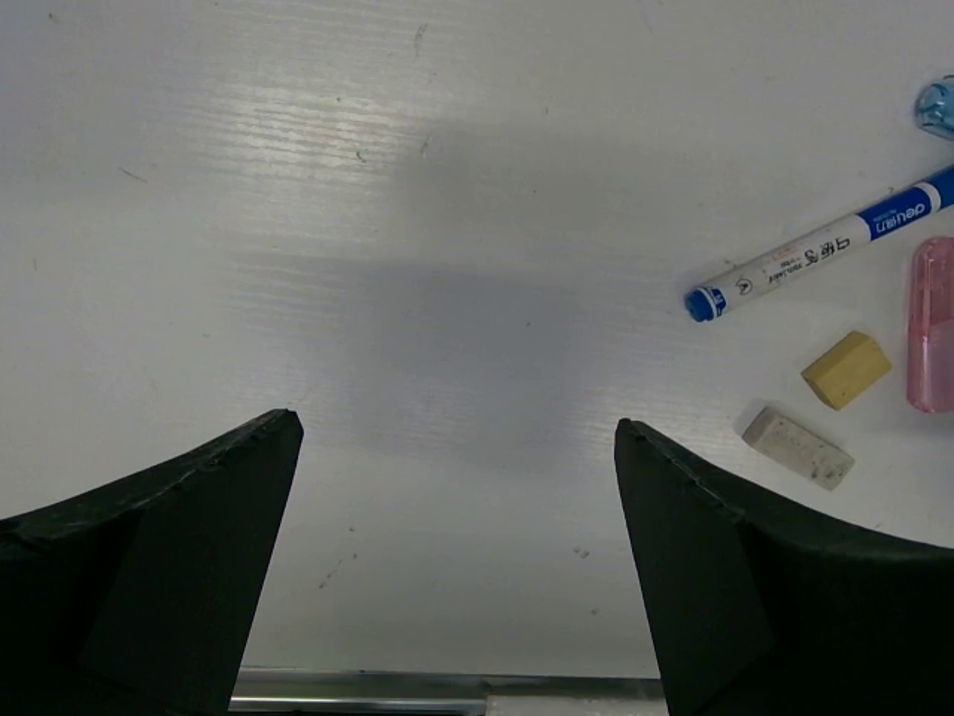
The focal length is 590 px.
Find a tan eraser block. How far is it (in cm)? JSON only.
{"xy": [856, 364], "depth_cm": 27.0}
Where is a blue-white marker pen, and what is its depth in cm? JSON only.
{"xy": [853, 231], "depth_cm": 24.8}
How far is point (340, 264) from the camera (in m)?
0.25
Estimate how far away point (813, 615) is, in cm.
6.2
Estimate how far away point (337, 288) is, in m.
0.25
